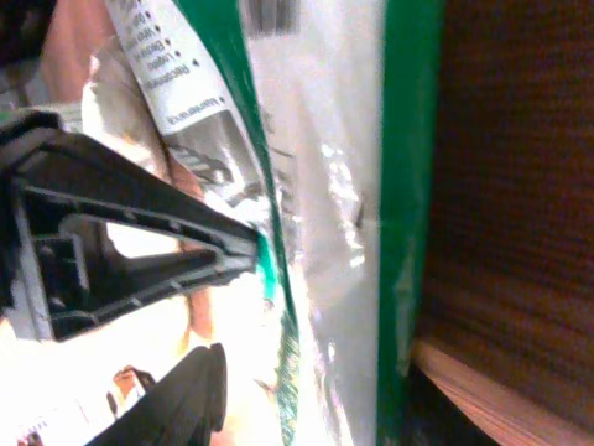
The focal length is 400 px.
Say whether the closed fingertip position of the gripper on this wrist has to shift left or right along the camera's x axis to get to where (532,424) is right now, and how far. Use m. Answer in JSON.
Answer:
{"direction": "right", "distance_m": 0.052}

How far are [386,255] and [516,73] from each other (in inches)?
1.62

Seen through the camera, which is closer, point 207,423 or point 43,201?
point 207,423

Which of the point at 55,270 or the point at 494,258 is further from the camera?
the point at 55,270

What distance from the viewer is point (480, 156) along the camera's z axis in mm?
79

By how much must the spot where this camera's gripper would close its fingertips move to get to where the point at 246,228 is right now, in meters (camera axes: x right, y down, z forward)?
(-0.018, -0.032, 0.056)

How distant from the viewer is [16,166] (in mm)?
125

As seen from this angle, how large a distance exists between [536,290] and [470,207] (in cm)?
2.0

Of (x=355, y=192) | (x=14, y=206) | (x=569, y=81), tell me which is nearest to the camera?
(x=569, y=81)

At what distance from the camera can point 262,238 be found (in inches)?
5.94

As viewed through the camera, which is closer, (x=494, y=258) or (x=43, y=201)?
(x=494, y=258)

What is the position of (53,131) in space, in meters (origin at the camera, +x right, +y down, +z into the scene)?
(-0.092, -0.035, 0.150)

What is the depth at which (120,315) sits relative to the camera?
0.149 metres

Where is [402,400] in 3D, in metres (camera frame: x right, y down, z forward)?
(0.020, 0.033, 0.074)

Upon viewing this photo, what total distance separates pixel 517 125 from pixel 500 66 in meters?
0.011

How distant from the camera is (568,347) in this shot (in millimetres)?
76

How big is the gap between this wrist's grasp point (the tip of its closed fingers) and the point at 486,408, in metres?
0.047

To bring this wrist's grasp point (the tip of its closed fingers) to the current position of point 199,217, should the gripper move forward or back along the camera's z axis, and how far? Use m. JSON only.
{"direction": "forward", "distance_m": 0.048}

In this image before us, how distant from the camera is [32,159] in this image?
0.426 feet

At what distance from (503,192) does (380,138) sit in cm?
2.6

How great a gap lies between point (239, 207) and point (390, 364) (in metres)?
0.087

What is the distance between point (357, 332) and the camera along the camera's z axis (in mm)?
89

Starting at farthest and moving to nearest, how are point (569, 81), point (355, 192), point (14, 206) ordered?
point (14, 206), point (355, 192), point (569, 81)

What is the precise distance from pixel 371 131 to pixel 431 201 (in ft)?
0.076

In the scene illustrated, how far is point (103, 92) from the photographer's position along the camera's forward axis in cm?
20.2

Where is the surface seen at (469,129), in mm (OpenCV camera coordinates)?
(34, -18, 79)

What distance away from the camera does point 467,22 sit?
0.074m
